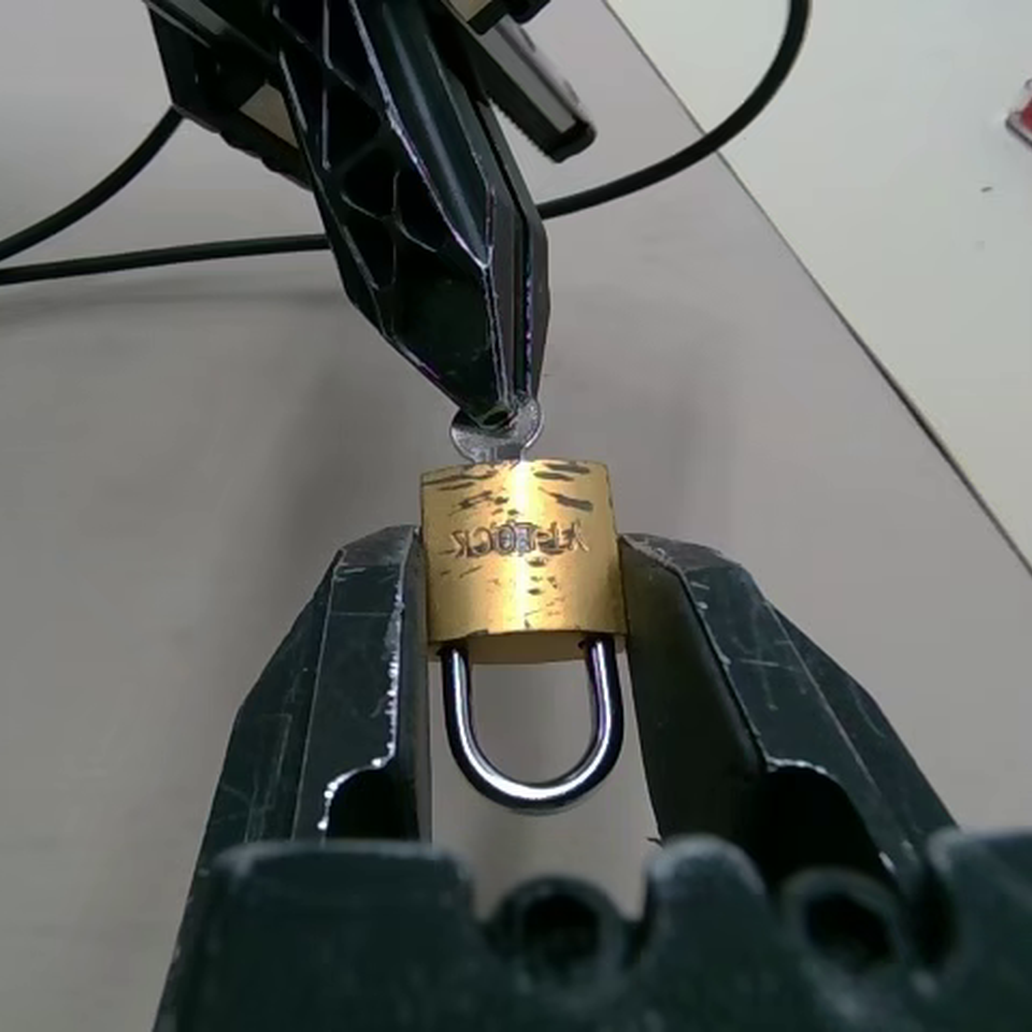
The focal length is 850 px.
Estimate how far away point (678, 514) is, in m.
0.22
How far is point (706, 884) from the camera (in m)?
0.06
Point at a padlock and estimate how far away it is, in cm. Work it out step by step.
Pixel: (523, 564)
Edges: (517, 461), (538, 810)
Size in the image = sqrt((538 - 517)**2 + (810 - 461)**2) = 350 px
Actual size ~ 4.2 cm
Distance from the camera = focal length * actual size / size in the image = 850 * 4.2 / 350 = 10.2 cm
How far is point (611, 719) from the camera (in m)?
0.10
